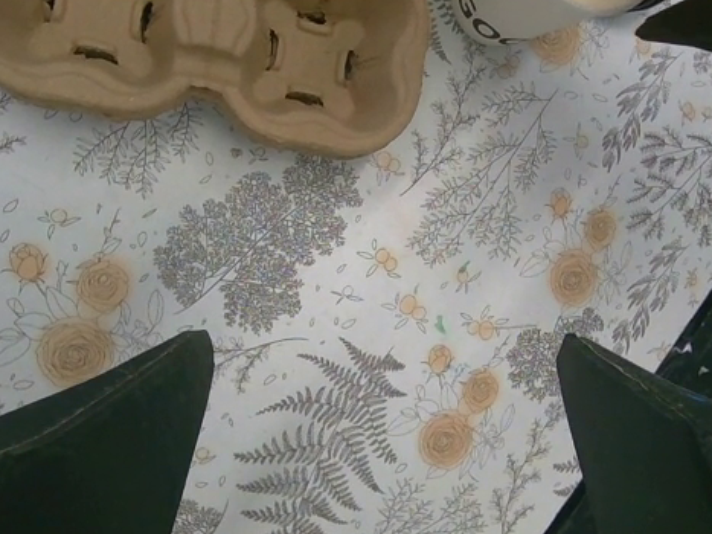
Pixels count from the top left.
Q1. The brown carrier at pixel <191, 19> — depth, in millimeters?
A1. 280

Q2. Would you say the surface at <66, 528> sits under 40 millimetres away from the camera?
A2. No.

Q3. Is the surface at <127, 522> at a shallower depth than the surface at <514, 466>?
A3. Yes.

Q4. Give me the range from the camera to the surface at <380, 502>. Report lengths in millimeters.
A4. 396

Q5. Estimate the camera's range to the surface at <264, 270>. Report lengths in millimeters.
A5. 367

Q6. Give the depth of the surface at <499, 16> relative to the camera. Report lengths in millimeters.
A6. 341

